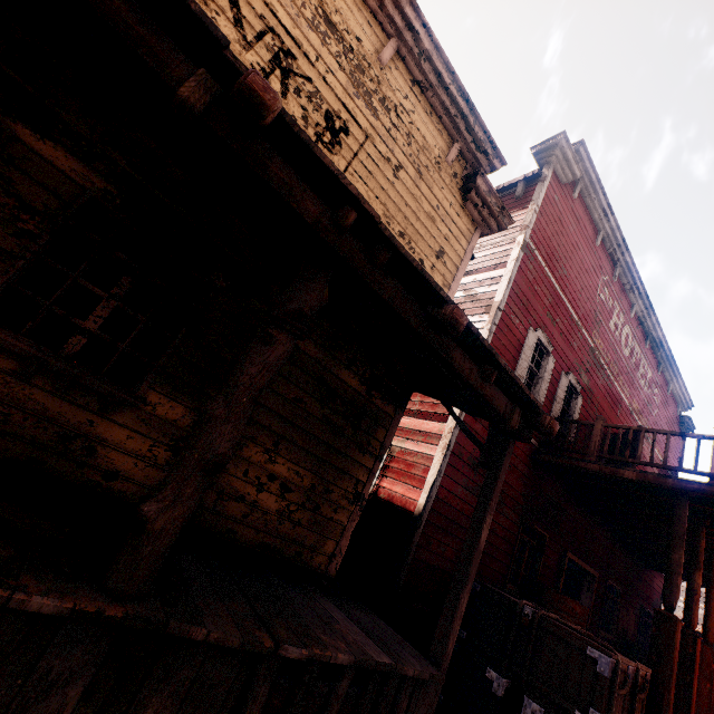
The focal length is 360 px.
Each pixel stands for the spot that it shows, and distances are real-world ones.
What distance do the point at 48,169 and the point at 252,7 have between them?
320cm

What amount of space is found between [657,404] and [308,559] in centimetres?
1668

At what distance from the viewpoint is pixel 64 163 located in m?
3.23

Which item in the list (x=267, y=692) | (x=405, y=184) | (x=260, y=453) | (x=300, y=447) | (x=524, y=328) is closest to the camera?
(x=267, y=692)

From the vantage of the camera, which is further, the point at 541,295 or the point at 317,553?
the point at 541,295

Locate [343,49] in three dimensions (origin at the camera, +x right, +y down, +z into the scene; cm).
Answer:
(-20, -444, 516)

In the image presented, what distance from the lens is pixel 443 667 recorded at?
347 cm

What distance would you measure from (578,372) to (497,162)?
6.35m

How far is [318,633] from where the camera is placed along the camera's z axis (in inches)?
110

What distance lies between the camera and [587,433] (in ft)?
26.3

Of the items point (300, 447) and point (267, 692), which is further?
point (300, 447)

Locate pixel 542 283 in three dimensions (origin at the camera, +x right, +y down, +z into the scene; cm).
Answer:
(467, -184, 897)

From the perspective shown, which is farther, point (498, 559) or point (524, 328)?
point (524, 328)

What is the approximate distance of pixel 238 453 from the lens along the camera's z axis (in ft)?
13.6

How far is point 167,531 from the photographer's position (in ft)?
6.77

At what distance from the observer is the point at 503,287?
791cm

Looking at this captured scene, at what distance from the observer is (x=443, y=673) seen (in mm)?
3465

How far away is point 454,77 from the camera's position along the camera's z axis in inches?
243

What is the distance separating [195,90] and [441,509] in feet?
21.8

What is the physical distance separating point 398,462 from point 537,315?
5.03m

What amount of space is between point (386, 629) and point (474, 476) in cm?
392

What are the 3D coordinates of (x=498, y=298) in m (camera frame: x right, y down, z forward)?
(3.09, -1.28, 7.82)

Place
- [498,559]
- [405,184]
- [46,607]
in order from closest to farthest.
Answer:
[46,607] → [405,184] → [498,559]
